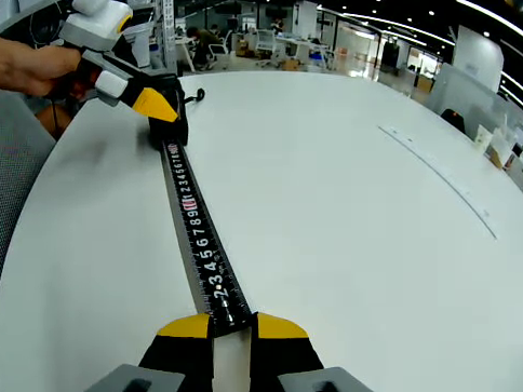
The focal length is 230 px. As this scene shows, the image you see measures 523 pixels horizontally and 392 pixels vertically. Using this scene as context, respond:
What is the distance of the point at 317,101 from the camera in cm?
43.9

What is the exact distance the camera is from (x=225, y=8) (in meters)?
4.14

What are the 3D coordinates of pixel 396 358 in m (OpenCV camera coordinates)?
(0.097, 0.108, 0.107)

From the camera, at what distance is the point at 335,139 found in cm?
31.7

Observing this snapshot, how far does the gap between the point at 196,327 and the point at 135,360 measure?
62 mm

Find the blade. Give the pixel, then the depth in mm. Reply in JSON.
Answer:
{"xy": [196, 223], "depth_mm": 161}

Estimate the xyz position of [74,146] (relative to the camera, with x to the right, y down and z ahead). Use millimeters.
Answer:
(-288, -82, 265)

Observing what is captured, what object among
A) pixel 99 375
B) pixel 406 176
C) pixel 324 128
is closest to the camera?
pixel 99 375

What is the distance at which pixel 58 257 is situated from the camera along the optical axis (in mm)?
130

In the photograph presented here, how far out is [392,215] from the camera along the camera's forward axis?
0.687 feet

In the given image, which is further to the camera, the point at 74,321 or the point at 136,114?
the point at 136,114

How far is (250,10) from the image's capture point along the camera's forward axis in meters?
4.29

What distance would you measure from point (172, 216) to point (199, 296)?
7.7 cm

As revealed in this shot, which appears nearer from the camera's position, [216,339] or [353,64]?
[216,339]

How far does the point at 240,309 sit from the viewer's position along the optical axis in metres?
0.11

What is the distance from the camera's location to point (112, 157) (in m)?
0.24

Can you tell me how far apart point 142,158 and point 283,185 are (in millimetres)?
167

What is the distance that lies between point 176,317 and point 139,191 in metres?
0.13
